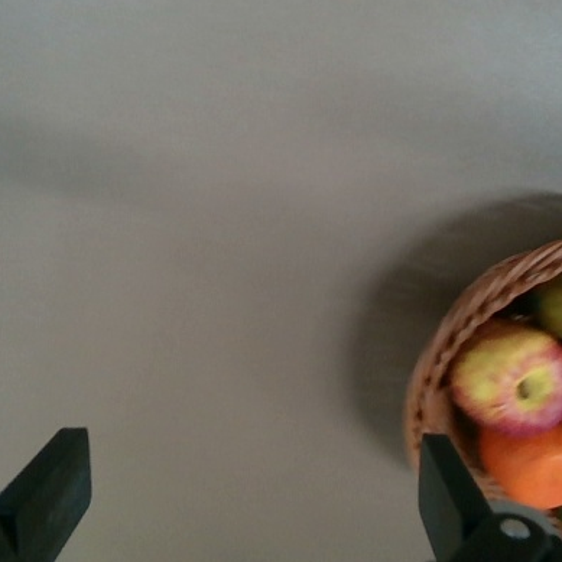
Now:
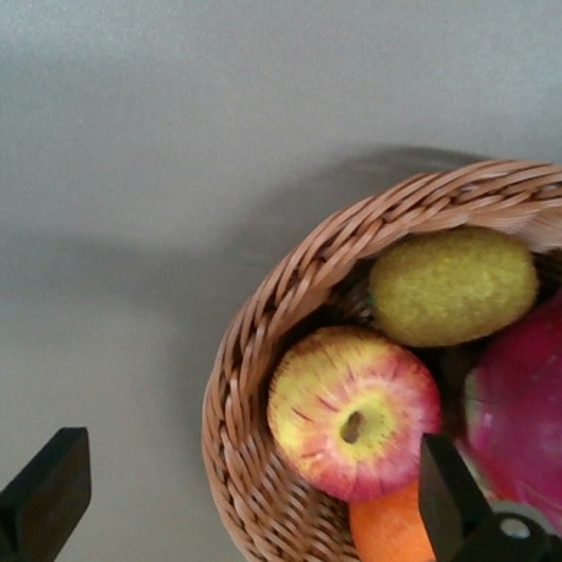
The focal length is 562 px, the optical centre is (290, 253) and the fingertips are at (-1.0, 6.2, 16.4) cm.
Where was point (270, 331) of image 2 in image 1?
[481, 322]
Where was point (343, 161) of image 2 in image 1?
[509, 198]
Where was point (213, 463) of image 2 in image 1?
[412, 404]
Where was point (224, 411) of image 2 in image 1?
[432, 371]
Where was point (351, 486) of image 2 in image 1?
[519, 427]
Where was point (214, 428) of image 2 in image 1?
[420, 382]
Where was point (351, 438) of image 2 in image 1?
[523, 396]
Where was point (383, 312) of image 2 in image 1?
[552, 315]
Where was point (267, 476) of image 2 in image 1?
[447, 416]
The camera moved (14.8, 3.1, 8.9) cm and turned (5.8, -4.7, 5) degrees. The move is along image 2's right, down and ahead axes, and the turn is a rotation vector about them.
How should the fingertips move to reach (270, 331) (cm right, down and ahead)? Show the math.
Match in image 1: (481, 322)
Lens distortion: small
With the camera's turn undone = (481, 322) rotated by (-5.8, 4.7, -5) degrees = (546, 364)
Disparity in x = 546 - 270 = 276 px
Pixels from centre = 546 - 290 = 256 px
Depth = (focal length * move right - pixels from centre * move ahead) / disparity = (562 * 14.8 - 256 * 8.9) / 276 = (8317.6 - 2278.4) / 276 = 6039.2 / 276 = 21.9 cm
Right of the camera = (x - centre x) * depth / focal length = (270 - 290) * 21.9 / 562 = -0.8 cm
Down from the camera = (y - centre y) * depth / focal length = (331 - 253) * 21.9 / 562 = 3.0 cm
From the fingertips = (right, down, depth) - fingertips = (-0.8, 3.0, 21.9) - (-1.0, 6.2, 16.4) = (0.2, -3.2, 5.5) cm
Between the fingers? no
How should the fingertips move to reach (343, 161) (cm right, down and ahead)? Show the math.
Match in image 1: (509, 198)
Lens distortion: small
With the camera's turn undone = (509, 198) rotated by (-5.8, 4.7, -5) degrees = (559, 233)
Disparity in x = 559 - 343 = 216 px
Pixels from centre = 559 - 290 = 269 px
Depth = (focal length * move right - pixels from centre * move ahead) / disparity = (562 * 14.8 - 269 * 8.9) / 216 = (8317.6 - 2394.1) / 216 = 5923.5 / 216 = 27.4 cm
Right of the camera = (x - centre x) * depth / focal length = (343 - 290) * 27.4 / 562 = 2.6 cm
Down from the camera = (y - centre y) * depth / focal length = (161 - 253) * 27.4 / 562 = -4.5 cm
From the fingertips = (right, down, depth) - fingertips = (2.6, -4.5, 27.4) - (-1.0, 6.2, 16.4) = (3.6, -10.7, 11.0) cm
Between the fingers? no
